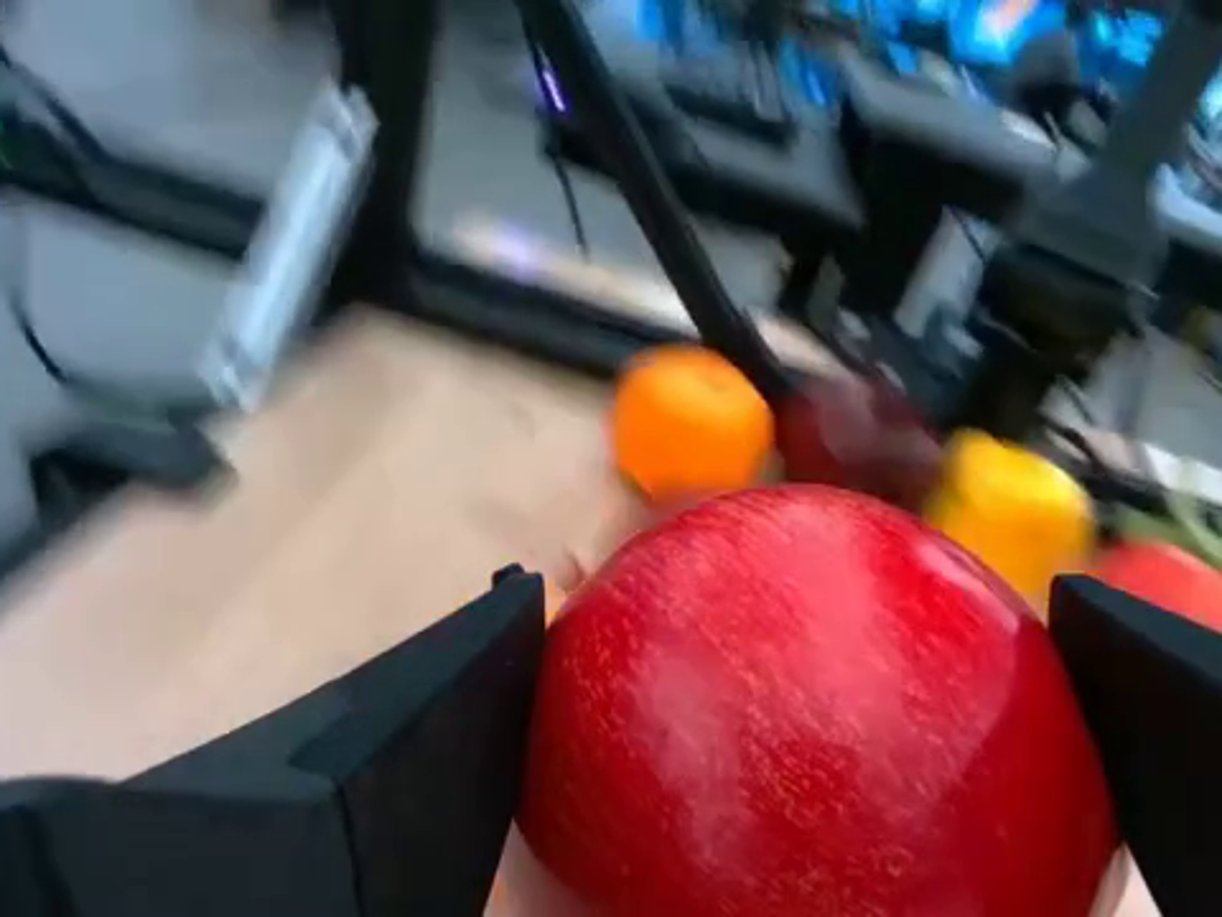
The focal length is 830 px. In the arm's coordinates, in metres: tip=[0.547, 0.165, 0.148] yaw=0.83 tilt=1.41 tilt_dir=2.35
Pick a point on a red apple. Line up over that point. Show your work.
Red apple: at (805, 673)
Where the gripper would land: (812, 603)
Gap right in the image ≈ -0.007 m
Gap up in the image ≈ -0.027 m
Image right, in the arm's axes = (cos(yaw), sin(yaw)) = (cos(0.83), sin(0.83)) = (0.675, 0.738)
Image up, in the arm's axes = (-sin(yaw), cos(yaw)) = (-0.738, 0.675)
Move = gap right · image right + gap up · image up = -0.007 · (0.675, 0.738) + (-0.027) · (-0.738, 0.675) = (0.015, -0.023) m
Goal = tip + move = (0.547, 0.165) + (0.015, -0.023) = (0.562, 0.142) m
Distance to move = √(0.015² + (-0.023)²) = 0.027 m
Lined up before the move (within 0.02 m)? 0.027 ≥ 0.02, so no
